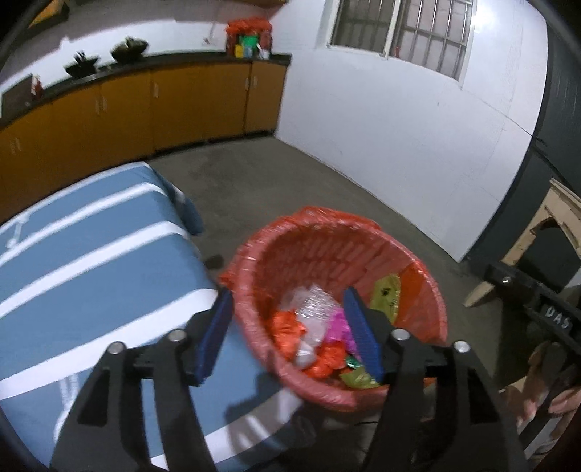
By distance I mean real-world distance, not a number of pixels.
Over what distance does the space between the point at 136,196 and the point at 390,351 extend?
1.324 ft

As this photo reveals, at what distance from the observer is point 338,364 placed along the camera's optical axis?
1.072 feet

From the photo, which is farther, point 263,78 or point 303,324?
point 263,78

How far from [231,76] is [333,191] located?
119.9 centimetres

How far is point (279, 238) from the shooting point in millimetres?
301

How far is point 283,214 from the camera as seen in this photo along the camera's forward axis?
3.853 feet

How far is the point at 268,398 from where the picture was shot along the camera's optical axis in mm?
150

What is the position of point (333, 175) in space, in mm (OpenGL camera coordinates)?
(333, 466, -1627)

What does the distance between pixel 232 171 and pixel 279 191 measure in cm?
38.1

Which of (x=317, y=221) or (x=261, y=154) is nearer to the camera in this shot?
(x=317, y=221)

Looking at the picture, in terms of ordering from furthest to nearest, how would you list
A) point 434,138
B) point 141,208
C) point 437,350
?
point 434,138 → point 141,208 → point 437,350

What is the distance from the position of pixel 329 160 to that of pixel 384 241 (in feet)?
4.89

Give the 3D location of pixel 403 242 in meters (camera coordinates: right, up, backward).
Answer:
(0.660, -0.029, -1.179)

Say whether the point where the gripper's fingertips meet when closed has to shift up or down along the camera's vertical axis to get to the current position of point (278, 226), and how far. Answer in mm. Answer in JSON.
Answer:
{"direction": "up", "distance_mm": 50}

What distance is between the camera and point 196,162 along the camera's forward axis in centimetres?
146.4

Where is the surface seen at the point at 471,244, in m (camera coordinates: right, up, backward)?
(1.118, -0.047, -1.029)

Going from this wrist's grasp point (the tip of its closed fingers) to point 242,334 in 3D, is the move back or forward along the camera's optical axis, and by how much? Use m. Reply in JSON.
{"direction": "forward", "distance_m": 0.064}

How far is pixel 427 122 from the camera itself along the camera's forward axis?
0.99 m

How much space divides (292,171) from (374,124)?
0.68 m

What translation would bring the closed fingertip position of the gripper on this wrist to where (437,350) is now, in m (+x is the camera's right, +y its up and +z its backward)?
(0.059, -0.010, 0.065)

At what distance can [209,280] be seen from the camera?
242 mm

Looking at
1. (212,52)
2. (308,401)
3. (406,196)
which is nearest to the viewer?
(308,401)

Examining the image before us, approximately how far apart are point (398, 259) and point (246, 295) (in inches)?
9.92

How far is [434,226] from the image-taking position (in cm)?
121.3

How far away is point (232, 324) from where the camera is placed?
201mm

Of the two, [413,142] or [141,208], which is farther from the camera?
[413,142]

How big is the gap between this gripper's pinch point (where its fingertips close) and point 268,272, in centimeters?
17.2
